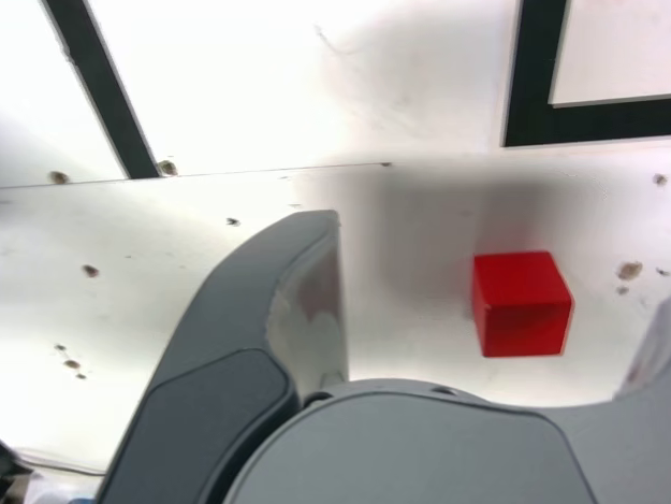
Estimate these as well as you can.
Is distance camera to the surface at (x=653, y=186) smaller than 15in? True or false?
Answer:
true
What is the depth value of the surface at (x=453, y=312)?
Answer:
roughly 255mm
